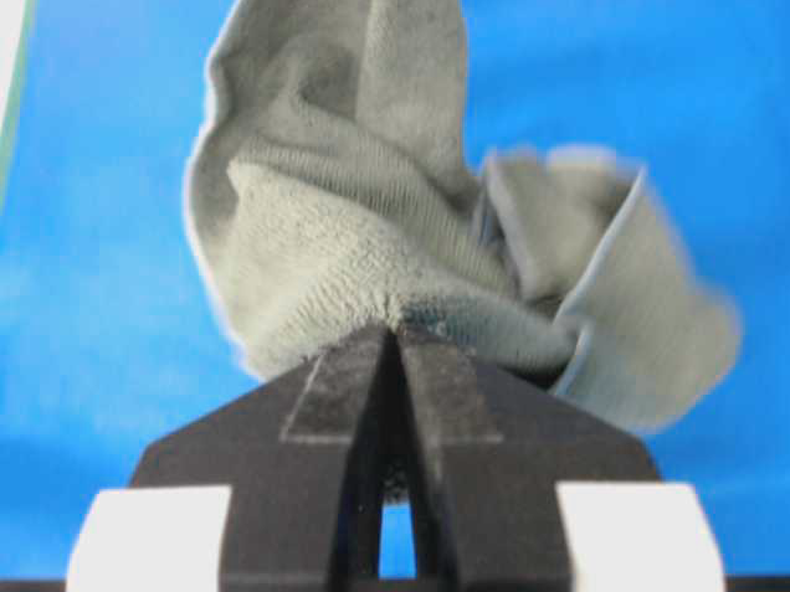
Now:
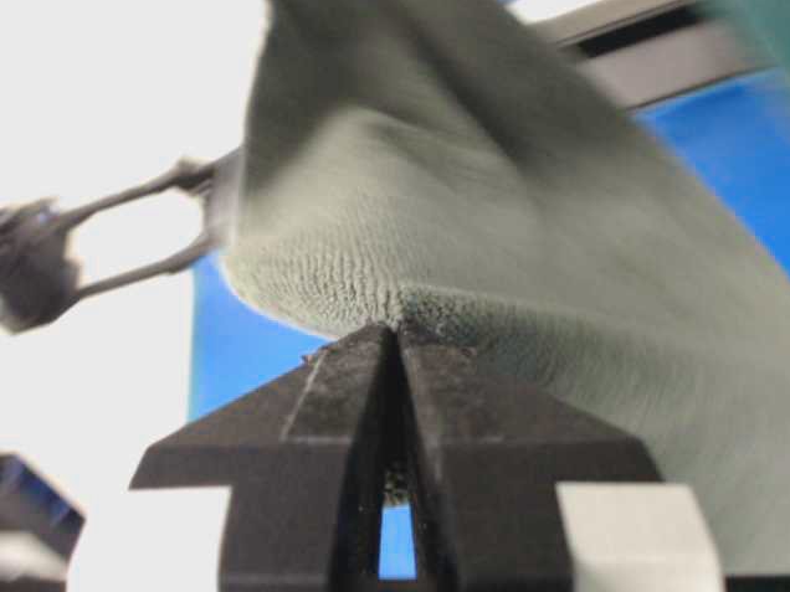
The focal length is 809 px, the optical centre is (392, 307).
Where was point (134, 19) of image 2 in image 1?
out of view
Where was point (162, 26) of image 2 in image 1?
out of view
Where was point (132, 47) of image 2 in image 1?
out of view
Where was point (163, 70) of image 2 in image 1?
out of view
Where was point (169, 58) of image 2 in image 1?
out of view
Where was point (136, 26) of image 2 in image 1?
out of view
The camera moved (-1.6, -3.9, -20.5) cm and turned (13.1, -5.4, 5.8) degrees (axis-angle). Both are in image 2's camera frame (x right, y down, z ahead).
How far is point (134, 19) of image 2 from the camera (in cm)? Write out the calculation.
Same point in image 1: out of view, so can't triangulate
Depth ≈ 108.6 cm
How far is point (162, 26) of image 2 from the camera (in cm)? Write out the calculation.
Same point in image 1: out of view, so can't triangulate
Depth ≈ 108.8 cm
